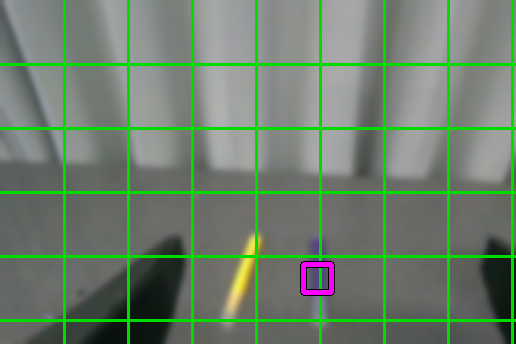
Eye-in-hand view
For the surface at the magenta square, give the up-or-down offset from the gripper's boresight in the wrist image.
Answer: 25.9 cm down.
